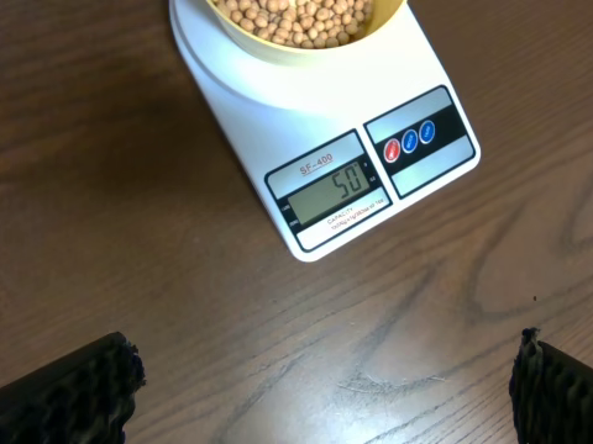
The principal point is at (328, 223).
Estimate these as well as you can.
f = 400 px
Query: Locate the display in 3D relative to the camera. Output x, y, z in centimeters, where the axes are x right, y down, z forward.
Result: (0.9, -2.5, 25.5)
